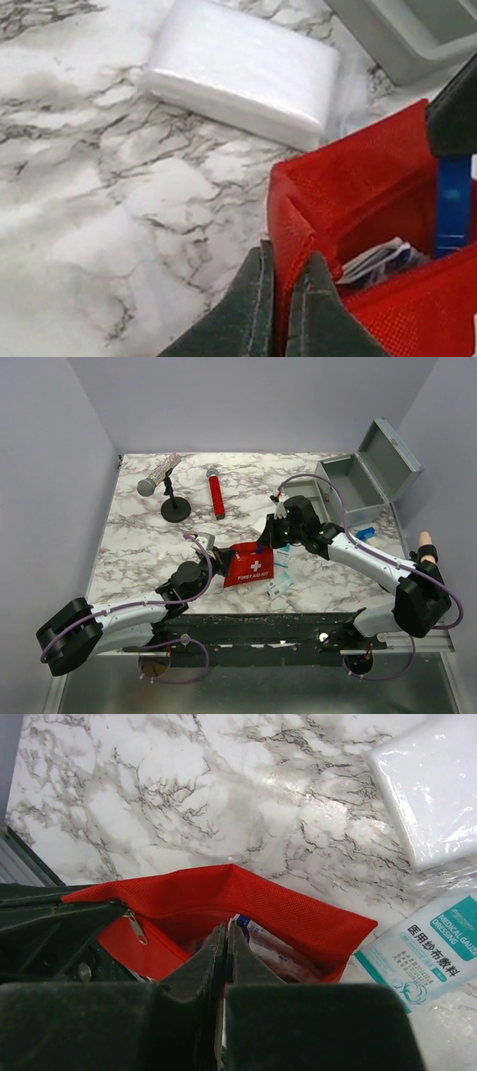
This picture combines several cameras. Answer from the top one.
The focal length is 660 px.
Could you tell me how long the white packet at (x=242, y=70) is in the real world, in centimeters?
11.8
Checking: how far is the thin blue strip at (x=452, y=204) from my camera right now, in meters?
0.205
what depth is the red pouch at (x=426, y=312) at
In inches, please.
7.2
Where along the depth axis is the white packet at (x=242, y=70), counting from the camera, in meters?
0.338
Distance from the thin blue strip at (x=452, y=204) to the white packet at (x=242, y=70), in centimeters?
17.0
